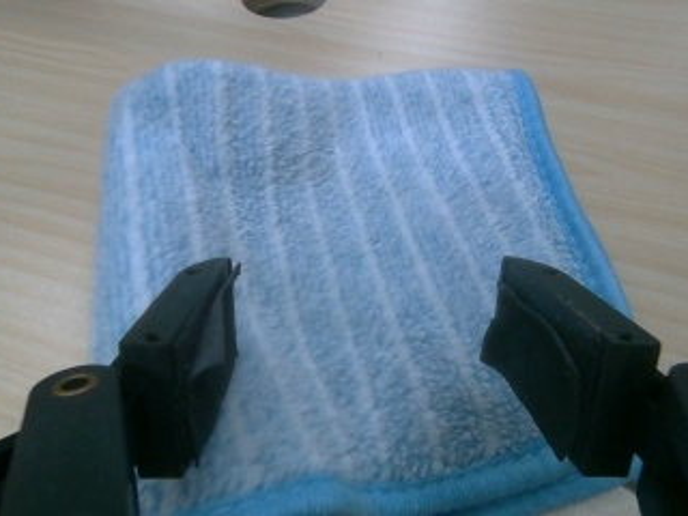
<question>For this image, determine the depth of the cloth at (342,194). (Unit: centimetres)</question>
<answer>18</answer>
<question>How far back from the lens is the spot at (437,379)? (Unit: centimetres)</question>
<answer>14</answer>
<question>Depth of the spot at (18,203) minus depth of the spot at (665,396)? (Unit: centimetres)</question>
<answer>12</answer>
<question>Ranking the spot at (239,46) and the spot at (568,222) by distance from the camera, which comes out farther?</question>
<answer>spot at (239,46)</answer>
